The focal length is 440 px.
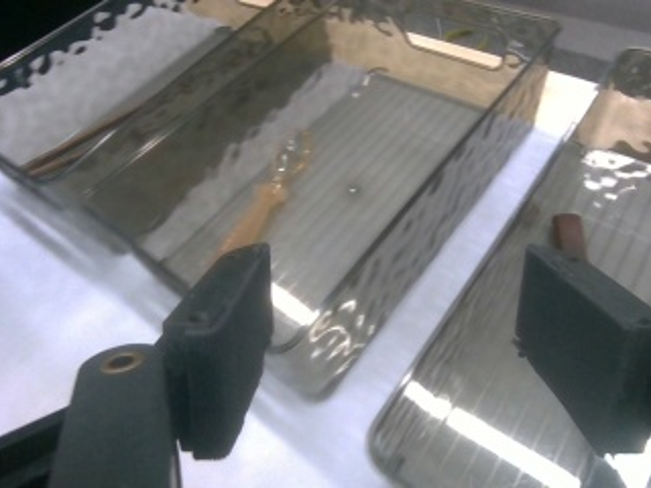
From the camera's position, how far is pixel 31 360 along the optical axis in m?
0.279

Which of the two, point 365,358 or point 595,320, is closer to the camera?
point 595,320

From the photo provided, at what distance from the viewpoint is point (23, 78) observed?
1.161 feet

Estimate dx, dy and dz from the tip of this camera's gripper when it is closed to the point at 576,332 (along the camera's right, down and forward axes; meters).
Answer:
(0.029, 0.007, -0.035)

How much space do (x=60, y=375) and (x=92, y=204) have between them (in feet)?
0.356

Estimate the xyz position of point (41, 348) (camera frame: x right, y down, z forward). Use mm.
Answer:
(-175, 65, 283)

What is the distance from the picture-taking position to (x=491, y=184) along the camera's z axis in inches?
11.45

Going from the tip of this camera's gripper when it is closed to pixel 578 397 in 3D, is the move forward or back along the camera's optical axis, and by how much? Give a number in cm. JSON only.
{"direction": "back", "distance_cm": 3.5}

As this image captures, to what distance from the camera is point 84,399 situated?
2.29 inches

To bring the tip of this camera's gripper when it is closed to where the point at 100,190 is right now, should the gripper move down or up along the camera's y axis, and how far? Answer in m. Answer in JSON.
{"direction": "up", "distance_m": 0.037}

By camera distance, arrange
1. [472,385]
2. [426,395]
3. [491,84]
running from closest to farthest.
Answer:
[426,395]
[472,385]
[491,84]

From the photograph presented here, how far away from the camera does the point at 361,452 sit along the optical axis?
0.703 ft

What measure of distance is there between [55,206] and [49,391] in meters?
0.121

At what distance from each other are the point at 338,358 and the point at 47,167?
30.4 cm

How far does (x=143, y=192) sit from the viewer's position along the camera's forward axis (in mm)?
264

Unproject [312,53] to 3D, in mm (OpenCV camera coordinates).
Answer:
(-9, -140, 326)

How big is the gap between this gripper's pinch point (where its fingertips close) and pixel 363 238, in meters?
0.173

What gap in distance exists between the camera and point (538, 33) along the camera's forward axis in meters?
0.273

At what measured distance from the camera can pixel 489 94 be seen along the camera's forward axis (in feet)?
1.076

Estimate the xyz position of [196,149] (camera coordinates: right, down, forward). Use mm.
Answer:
(-80, -59, 282)

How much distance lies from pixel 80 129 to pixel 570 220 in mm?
402

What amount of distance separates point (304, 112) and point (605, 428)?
31.3cm

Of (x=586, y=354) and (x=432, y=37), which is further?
(x=432, y=37)

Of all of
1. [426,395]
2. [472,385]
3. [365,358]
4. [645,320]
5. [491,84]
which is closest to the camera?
[645,320]

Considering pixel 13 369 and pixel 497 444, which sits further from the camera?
pixel 13 369

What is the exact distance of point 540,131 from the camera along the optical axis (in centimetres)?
31.3

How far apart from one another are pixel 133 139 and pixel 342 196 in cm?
13.6
